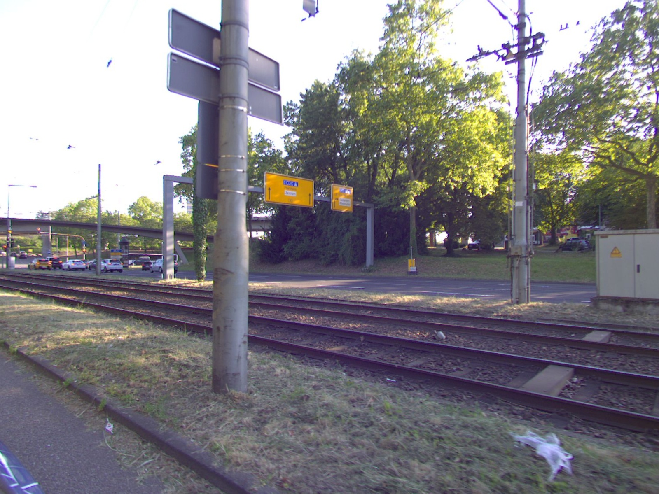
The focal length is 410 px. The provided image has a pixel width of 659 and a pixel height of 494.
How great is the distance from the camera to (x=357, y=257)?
37.9 m

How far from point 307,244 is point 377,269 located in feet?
37.5

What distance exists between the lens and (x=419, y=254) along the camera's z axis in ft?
126

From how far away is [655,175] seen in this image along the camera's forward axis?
25.4 m

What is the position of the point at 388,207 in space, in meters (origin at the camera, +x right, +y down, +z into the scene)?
(5.50, -3.56, 38.49)

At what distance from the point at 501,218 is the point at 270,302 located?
102 ft

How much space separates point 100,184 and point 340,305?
26.2 metres

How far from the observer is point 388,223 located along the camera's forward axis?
37415 mm

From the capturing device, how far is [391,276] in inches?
1262

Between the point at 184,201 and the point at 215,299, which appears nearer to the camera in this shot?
the point at 215,299

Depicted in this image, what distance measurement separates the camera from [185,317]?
10731mm

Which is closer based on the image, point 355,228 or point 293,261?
point 355,228

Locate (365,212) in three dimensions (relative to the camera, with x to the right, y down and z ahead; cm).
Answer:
(366, -341, 4129)

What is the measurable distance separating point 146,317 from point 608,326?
1004 cm

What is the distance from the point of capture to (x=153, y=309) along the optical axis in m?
12.2

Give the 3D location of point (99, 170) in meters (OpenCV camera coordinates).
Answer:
(-17.22, -5.56, 30.36)

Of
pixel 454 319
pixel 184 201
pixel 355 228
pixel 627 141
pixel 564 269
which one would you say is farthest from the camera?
pixel 184 201

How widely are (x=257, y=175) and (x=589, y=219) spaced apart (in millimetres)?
46011

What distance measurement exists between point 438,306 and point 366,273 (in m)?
24.3

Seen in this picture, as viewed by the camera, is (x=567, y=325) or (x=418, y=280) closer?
(x=567, y=325)

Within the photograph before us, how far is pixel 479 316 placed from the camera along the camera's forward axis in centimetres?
995

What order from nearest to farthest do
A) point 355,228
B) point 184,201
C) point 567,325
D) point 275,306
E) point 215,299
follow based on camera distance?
point 567,325, point 275,306, point 215,299, point 355,228, point 184,201

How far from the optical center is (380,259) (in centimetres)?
3850
